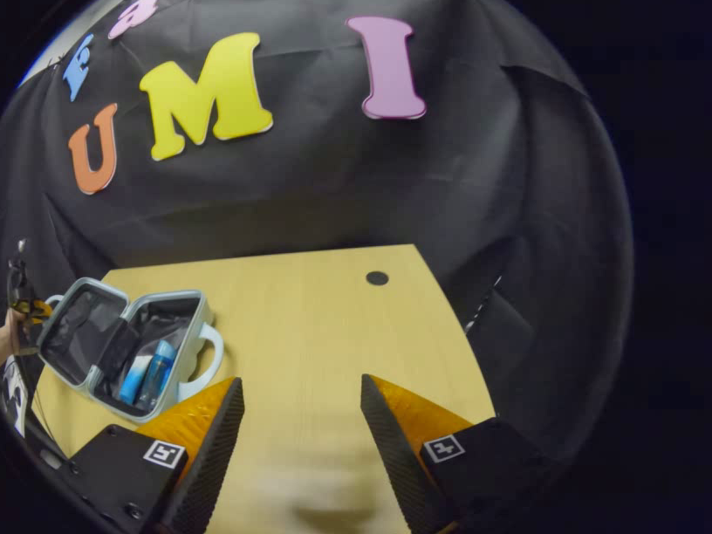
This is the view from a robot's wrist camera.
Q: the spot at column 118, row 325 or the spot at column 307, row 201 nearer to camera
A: Between the spot at column 307, row 201 and the spot at column 118, row 325, the nearer to the camera turns out to be the spot at column 118, row 325.
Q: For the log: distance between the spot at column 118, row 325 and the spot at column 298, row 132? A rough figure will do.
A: A straight line from the spot at column 118, row 325 to the spot at column 298, row 132 would be 23 inches long.
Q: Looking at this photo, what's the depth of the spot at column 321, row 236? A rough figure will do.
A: The spot at column 321, row 236 appears at a camera distance of 28 inches.
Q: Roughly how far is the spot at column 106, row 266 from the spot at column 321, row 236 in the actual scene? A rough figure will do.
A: The segment joining the spot at column 106, row 266 and the spot at column 321, row 236 has a length of 31 inches.
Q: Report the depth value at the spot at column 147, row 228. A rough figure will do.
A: From the lens, the spot at column 147, row 228 is about 25 inches away.
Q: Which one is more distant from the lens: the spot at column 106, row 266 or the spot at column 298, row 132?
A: Between the spot at column 106, row 266 and the spot at column 298, row 132, the greater distance from the camera belongs to the spot at column 106, row 266.
